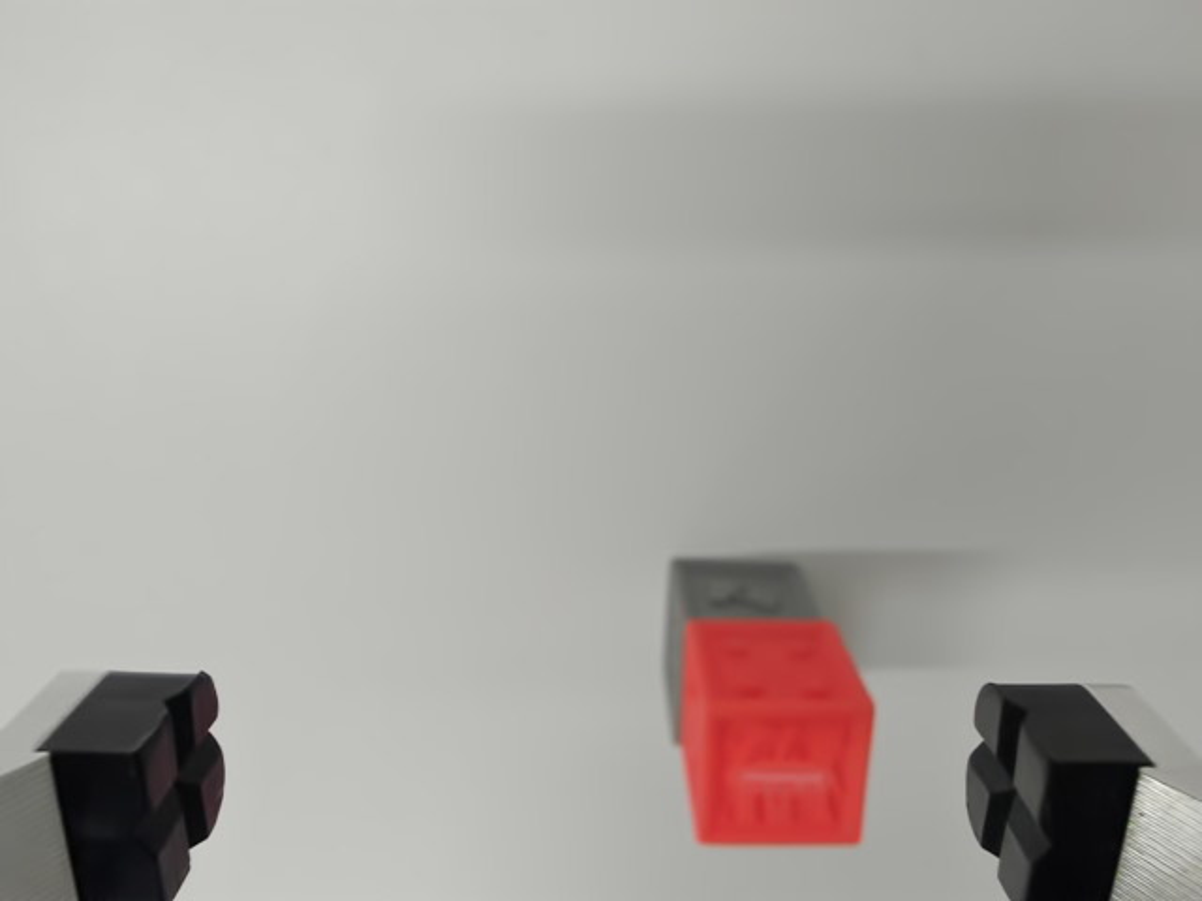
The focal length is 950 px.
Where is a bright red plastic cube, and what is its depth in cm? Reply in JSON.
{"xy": [778, 704], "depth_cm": 30.7}
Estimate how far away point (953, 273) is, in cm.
36.5
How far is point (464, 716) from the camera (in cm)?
42.8
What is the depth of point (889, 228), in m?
0.358
